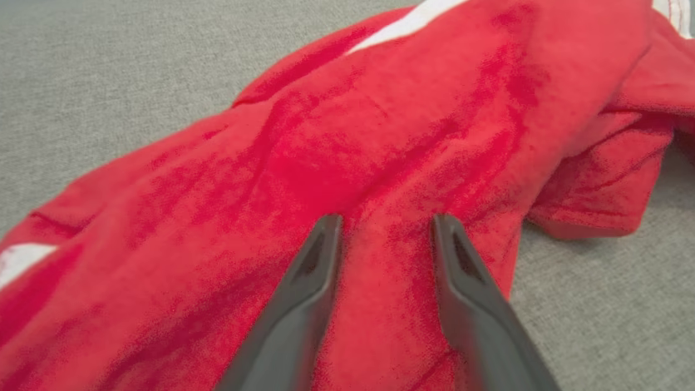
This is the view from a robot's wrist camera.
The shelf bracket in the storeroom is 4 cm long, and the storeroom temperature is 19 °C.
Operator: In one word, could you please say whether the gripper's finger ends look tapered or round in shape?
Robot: Tapered
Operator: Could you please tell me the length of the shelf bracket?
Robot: The shelf bracket is 4 cm long.
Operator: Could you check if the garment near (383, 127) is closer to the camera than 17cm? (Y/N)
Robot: Y.
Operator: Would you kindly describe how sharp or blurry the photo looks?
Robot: The photo looks somewhat soft and blurry, with little fine detail.
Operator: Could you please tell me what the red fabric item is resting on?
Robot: The red fabric item is resting on a grey, textured surface.
